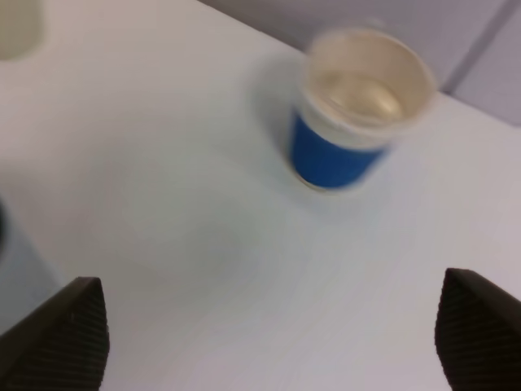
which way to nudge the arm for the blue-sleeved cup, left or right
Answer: Right
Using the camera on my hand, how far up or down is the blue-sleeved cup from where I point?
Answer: Up by 2.5 centimeters
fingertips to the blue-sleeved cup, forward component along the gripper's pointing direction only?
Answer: 18.9 centimeters
